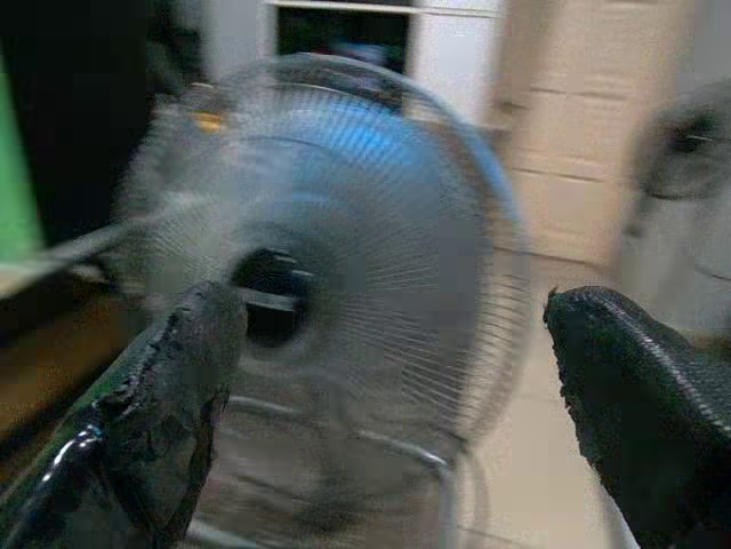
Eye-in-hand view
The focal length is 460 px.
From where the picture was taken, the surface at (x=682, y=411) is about 6.3 cm away.
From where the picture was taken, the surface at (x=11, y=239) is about 56.0 cm away.
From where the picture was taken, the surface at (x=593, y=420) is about 8.2 cm away.
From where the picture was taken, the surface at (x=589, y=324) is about 8.1 cm away.
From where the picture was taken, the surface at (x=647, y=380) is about 6.8 cm away.
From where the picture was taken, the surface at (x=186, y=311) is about 7.8 cm away.
